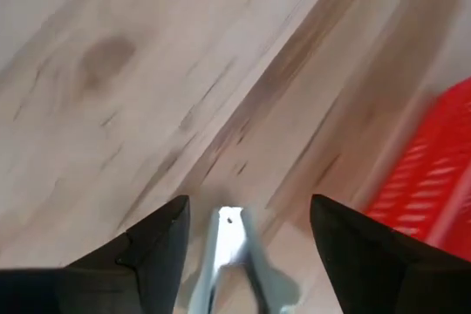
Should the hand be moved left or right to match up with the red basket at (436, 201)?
Right!
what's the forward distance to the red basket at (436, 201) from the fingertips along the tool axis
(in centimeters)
Still 1.6 cm.
